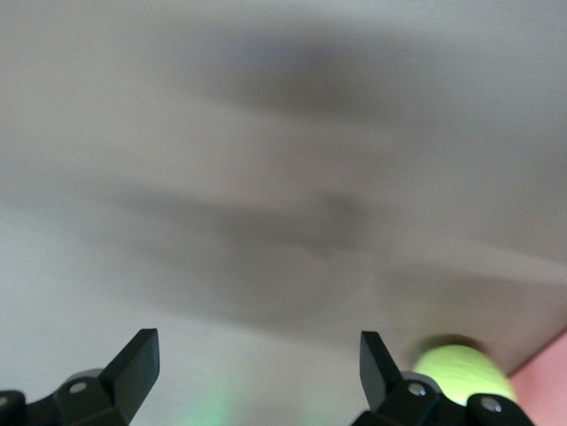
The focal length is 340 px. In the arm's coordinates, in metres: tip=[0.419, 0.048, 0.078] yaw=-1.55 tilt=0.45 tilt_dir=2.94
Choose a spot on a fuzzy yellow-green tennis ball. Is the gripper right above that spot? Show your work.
Fuzzy yellow-green tennis ball: at (465, 374)
Spot straight below the gripper: (281, 239)
Offset right in the picture ~ 0.133 m
Offset up in the picture ~ -0.086 m
Picture right, in the arm's axes = (cos(yaw), sin(yaw)) = (cos(-1.55), sin(-1.55)) = (0.021, -1.000)
Picture up, in the arm's axes = (-sin(yaw), cos(yaw)) = (1.000, 0.021)
Move = offset right * picture right + offset up * picture up = 0.133 * (0.021, -1.000) + (-0.086) * (1.000, 0.021) = (-0.083, -0.135) m
New position = tip + move = (0.419, 0.048) + (-0.083, -0.135) = (0.336, -0.087) m
Length of the move = sqrt((-0.083)**2 + (-0.135)**2) = 0.158 m
Lined up (within 0.02 m)? 0.158 >= 0.02, so no
